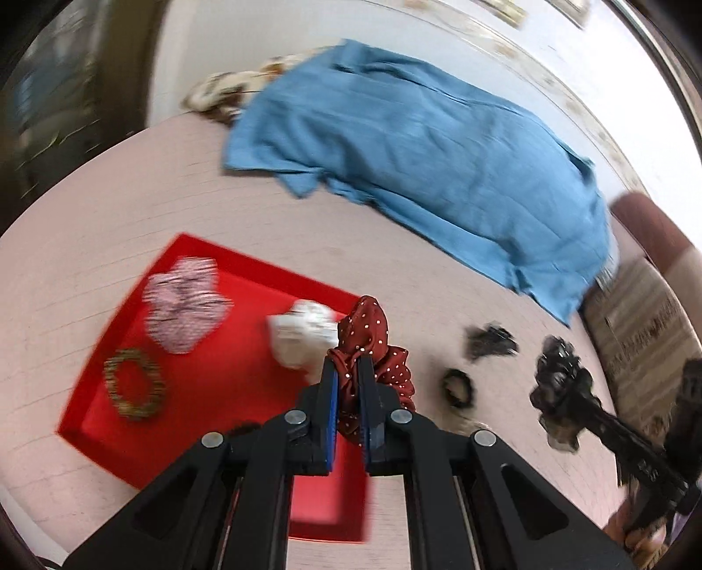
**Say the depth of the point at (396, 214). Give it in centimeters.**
It's roughly 51.8 cm from the lens.

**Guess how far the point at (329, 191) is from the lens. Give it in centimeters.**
I'd say 49.3 cm.

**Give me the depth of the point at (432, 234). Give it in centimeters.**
It's roughly 51.9 cm from the lens.

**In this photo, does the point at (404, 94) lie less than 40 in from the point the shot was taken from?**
Yep

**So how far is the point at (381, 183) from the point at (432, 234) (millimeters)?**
144 mm or so.

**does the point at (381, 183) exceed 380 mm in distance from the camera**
Yep

